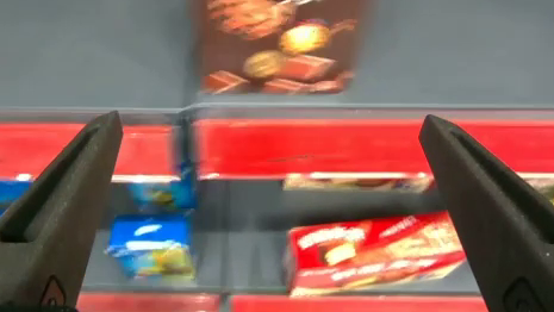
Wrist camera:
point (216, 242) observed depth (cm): 60
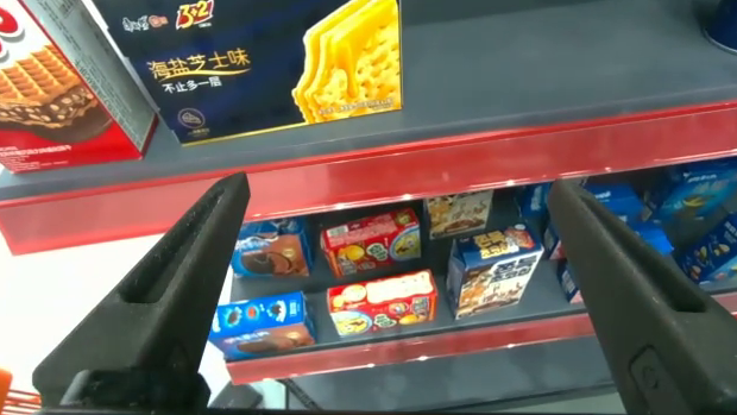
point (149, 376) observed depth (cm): 7
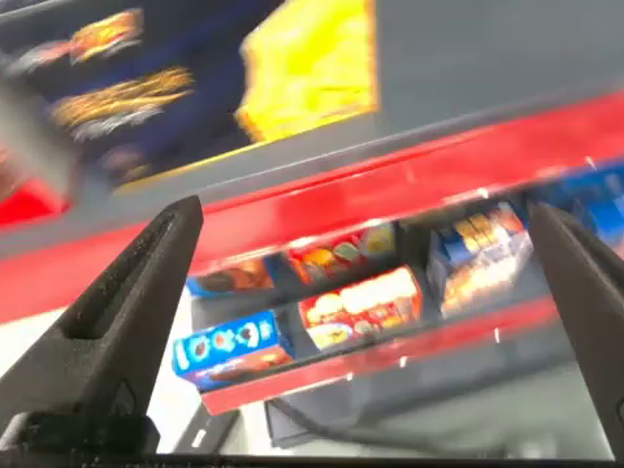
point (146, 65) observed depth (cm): 19
